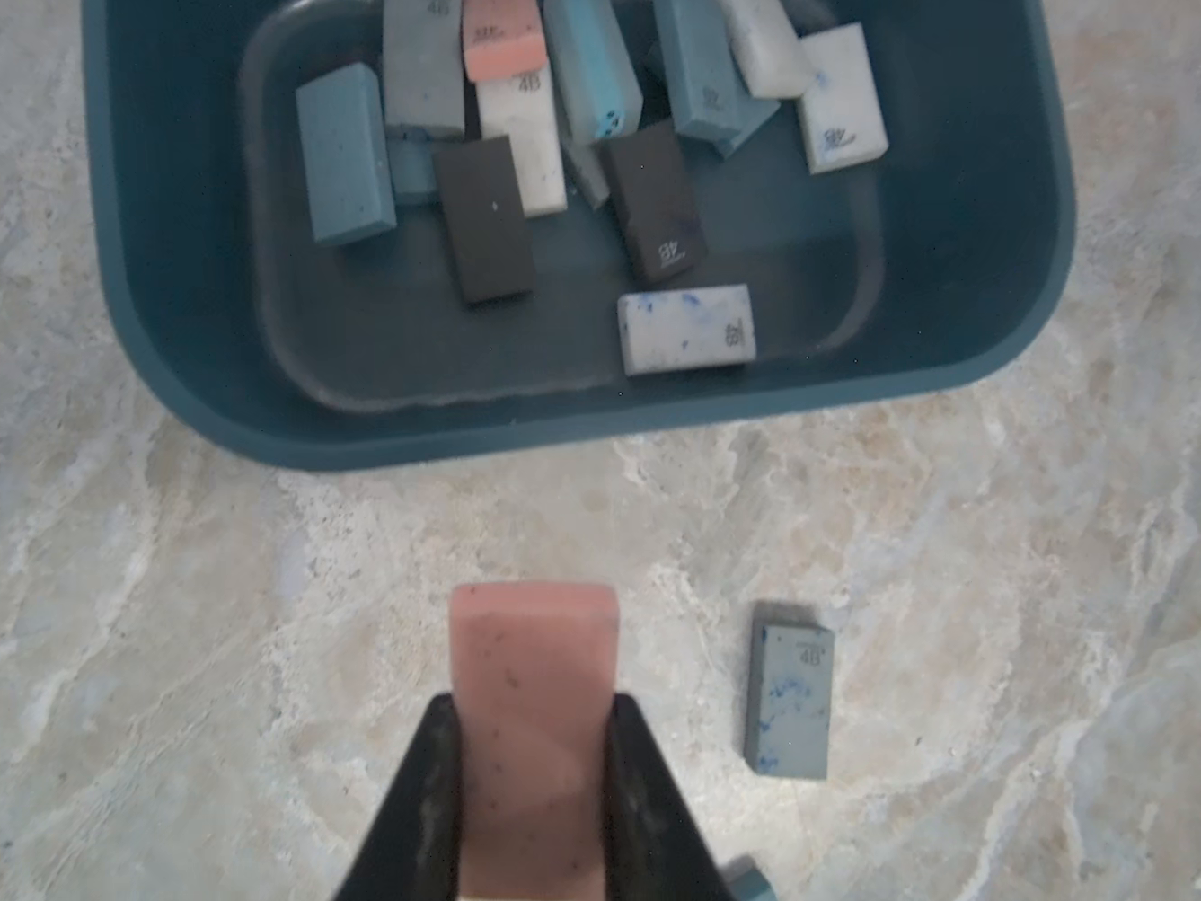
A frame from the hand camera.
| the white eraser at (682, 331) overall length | 5 centimeters |
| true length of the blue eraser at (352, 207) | 5 centimeters |
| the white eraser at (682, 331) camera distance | 20 centimeters |
